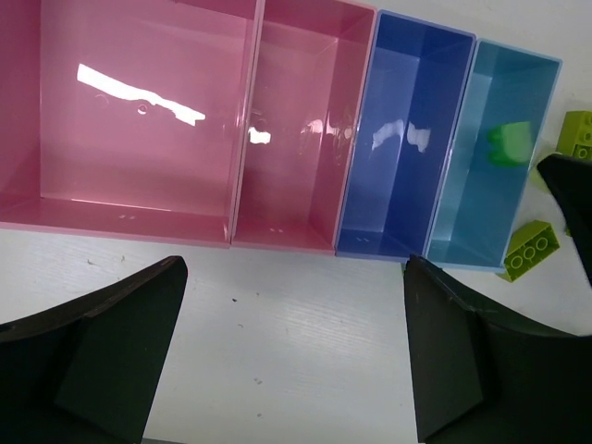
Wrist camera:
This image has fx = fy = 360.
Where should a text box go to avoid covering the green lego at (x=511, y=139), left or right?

Left.

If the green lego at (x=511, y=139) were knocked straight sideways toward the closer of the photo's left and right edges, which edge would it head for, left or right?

Right.

